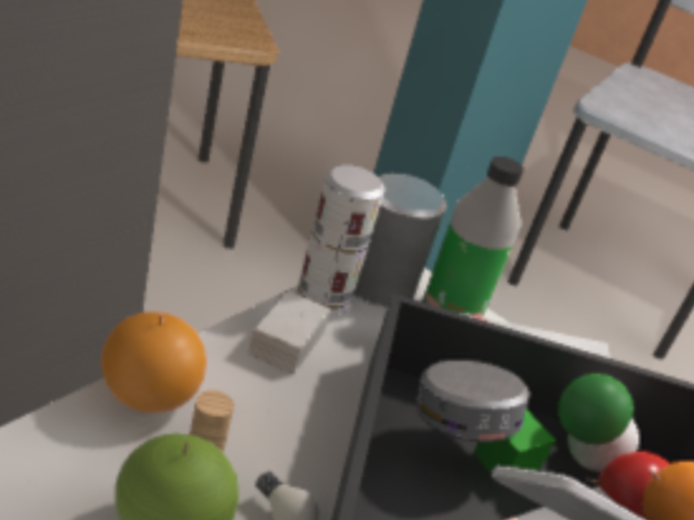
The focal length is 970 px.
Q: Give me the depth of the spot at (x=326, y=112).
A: 114.8 in
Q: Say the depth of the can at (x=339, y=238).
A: 34.2 in
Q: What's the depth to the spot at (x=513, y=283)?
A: 92.8 in
